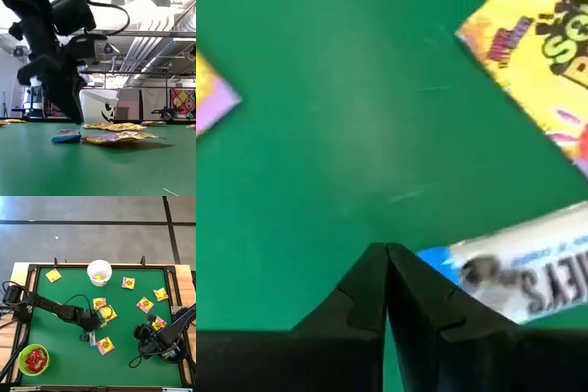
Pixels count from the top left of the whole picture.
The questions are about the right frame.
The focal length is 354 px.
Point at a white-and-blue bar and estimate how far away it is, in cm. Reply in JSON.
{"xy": [572, 261], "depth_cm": 12.0}
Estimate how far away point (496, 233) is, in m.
0.12
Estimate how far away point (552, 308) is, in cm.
11.9
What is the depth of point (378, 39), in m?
0.13
